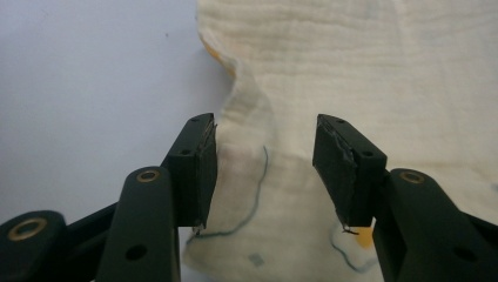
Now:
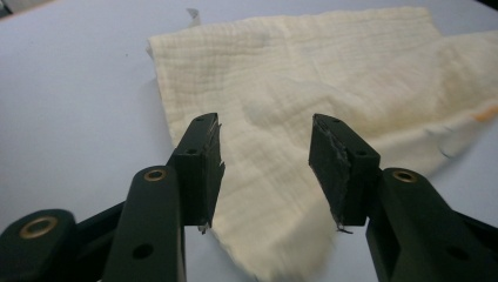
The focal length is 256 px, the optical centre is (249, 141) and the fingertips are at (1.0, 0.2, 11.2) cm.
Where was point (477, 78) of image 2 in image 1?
out of view
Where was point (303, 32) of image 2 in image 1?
[427, 6]
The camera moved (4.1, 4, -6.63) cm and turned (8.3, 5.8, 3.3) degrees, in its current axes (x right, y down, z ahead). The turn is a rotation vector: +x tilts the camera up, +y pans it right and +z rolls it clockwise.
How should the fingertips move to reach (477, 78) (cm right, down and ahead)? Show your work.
Match in image 1: out of view, so can't triangulate
Depth ≈ 22.8 cm
Right of the camera ≈ 20.6 cm
Down from the camera ≈ -5.7 cm
From the fingertips = (right, down, depth) − fingertips = (20.6, -5.7, 22.8) − (1.0, 0.2, 11.2) = (19.6, -5.9, 11.6) cm
Between the fingers? no
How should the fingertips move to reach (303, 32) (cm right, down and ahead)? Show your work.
Match in image 1: (427, 6)
Lens distortion: small
Corrected for the turn = (427, 6) rotated by (-8.3, -5.8, -3.3) degrees = (376, 49)
Shift in x = 376 − 303 = 73 px
Pixels from centre = 376 − 249 = 127 px
Depth = (focal length × move right − pixels from centre × move ahead) / shift = (256 × 4.1 − 127 × (-6.63)) / 73 = (1049.6 − (-842.01)) / 73 = 1891.61 / 73 = 25.9 cm
Right of the camera = (x − centre x) × depth / focal length = (303 − 249) × 25.9 / 256 = 5.5 cm
Down from the camera = (y − centre y) × depth / focal length = (32 − 141) × 25.9 / 256 = -11.0 cm
From the fingertips = (right, down, depth) − fingertips = (5.5, -11.0, 25.9) − (1.0, 0.2, 11.2) = (4.5, -11.2, 14.7) cm
Between the fingers? no
